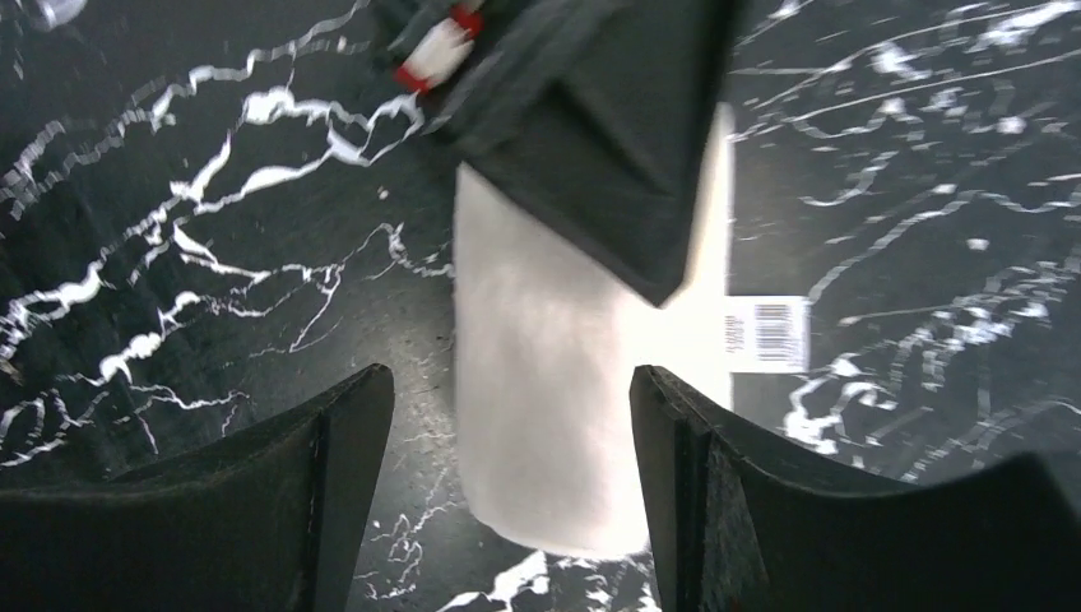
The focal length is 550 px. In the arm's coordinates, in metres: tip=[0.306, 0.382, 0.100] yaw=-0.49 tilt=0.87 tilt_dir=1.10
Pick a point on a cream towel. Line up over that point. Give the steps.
Cream towel: pixel (557, 334)
Spot straight below the gripper: (517, 359)
Error right in the picture ≈ 0.014 m
Error up in the picture ≈ 0.008 m
Picture right, in the arm's axes = (cos(yaw), sin(yaw)) = (cos(-0.49), sin(-0.49)) = (0.882, -0.471)
Picture up, in the arm's axes = (-sin(yaw), cos(yaw)) = (0.471, 0.882)
Move = error right · picture right + error up · picture up = 0.014 · (0.882, -0.471) + 0.008 · (0.471, 0.882) = (0.016, 0.000) m
New position = tip + move = (0.306, 0.382) + (0.016, 0.000) = (0.322, 0.382) m
Distance to move = √(0.016² + 0.000²) = 0.016 m
Already lined up (within 0.02 m)? 0.016 < 0.02, so yes
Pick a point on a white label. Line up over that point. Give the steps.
White label: pixel (764, 318)
Spot straight below the gripper: (517, 359)
Error right in the picture ≈ 0.099 m
Error up in the picture ≈ 0.013 m
Picture right, in the arm's axes = (cos(yaw), sin(yaw)) = (cos(-0.49), sin(-0.49)) = (0.882, -0.471)
Picture up, in the arm's axes = (-sin(yaw), cos(yaw)) = (0.471, 0.882)
Move = error right · picture right + error up · picture up = 0.099 · (0.882, -0.471) + 0.013 · (0.471, 0.882) = (0.093, -0.035) m
New position = tip + move = (0.306, 0.382) + (0.093, -0.035) = (0.399, 0.347) m
Distance to move = √(0.093² + (-0.035)²) = 0.099 m
Already lined up (within 0.02 m)? 0.099 ≥ 0.02, so no
